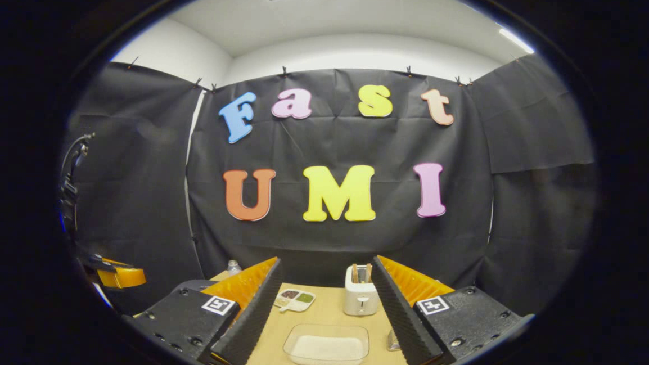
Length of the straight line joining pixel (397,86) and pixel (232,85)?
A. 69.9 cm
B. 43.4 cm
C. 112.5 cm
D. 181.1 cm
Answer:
C. 112.5 cm
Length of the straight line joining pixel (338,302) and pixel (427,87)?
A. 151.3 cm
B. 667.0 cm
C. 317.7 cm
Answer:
A. 151.3 cm
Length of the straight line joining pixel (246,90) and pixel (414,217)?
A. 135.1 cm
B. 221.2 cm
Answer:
A. 135.1 cm
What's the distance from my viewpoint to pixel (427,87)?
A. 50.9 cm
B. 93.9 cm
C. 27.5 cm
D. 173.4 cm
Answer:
B. 93.9 cm
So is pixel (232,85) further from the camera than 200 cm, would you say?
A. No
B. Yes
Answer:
A. No
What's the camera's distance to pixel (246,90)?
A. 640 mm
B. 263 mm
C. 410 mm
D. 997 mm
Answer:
D. 997 mm
